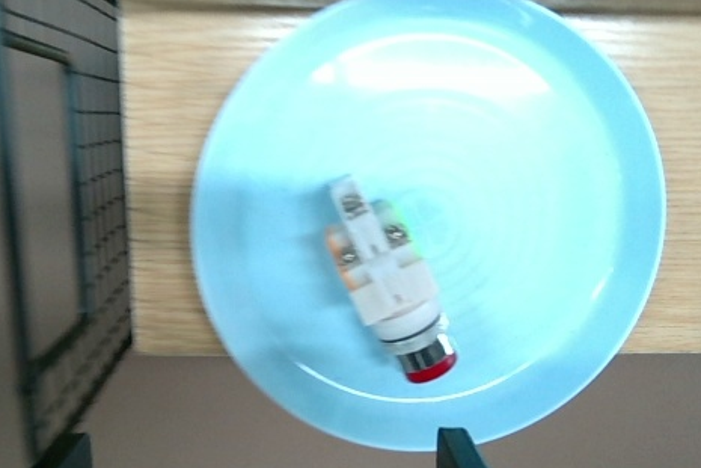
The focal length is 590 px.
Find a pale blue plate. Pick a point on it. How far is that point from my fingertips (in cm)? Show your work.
Where the fingertips would meet: at (268, 443), depth ≈ 16.4 cm
Pale blue plate: at (469, 109), depth ≈ 23.3 cm
Ahead = object depth − fingertip depth = 23.3 − 16.4 = 6.9 cm
Right of the fingertips ≈ 7.6 cm
Down from the fingertips ≈ -10.7 cm
Straight-line distance = √(ahead² + right² + down²) = √(6.9² + 7.6² + (-10.7)²) = 14.8 cm
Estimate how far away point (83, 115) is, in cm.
38.6
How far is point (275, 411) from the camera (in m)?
0.435
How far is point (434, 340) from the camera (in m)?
0.220
